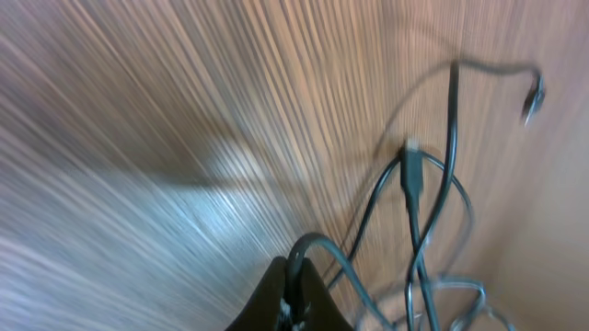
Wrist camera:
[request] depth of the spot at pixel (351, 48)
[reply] approx. 11.3cm
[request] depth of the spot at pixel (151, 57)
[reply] approx. 7.6cm
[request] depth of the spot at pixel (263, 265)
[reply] approx. 14.9cm
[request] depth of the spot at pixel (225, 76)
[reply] approx. 9.0cm
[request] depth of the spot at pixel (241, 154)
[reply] approx. 10.8cm
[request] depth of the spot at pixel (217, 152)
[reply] approx. 10.2cm
